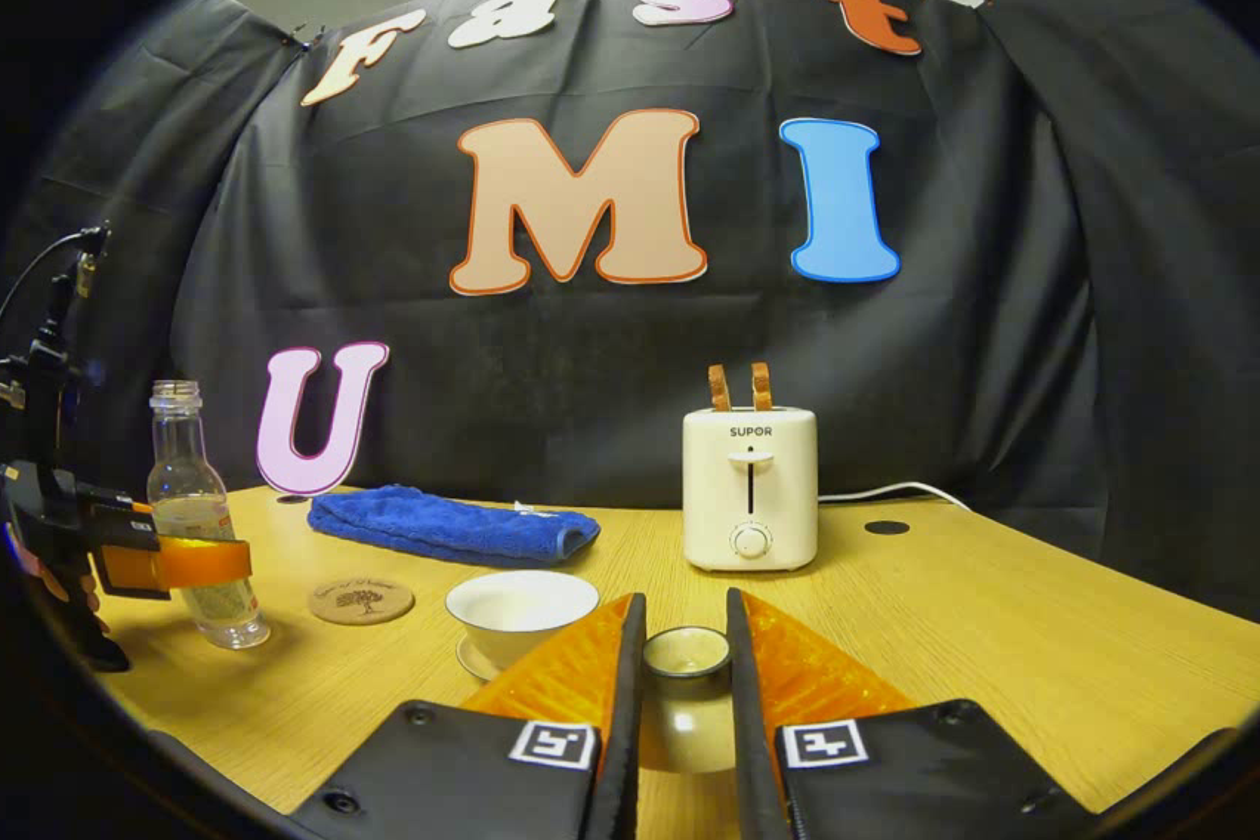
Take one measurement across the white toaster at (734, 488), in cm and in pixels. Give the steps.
Physical size ~ 12.9 cm
Edges: (682, 488), (817, 488)
Size in the image = 817 - 682 = 135 px
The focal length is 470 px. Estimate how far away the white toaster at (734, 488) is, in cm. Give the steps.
Depth = focal length * physical size / size in the image = 470 * 12.9 / 135 = 44.9 cm
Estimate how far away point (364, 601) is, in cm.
28.9
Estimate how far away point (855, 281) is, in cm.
67.1
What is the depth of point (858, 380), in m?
0.67
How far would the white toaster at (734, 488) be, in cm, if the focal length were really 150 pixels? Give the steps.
Depth = focal length * physical size / size in the image = 150 * 12.9 / 135 = 14.3 cm
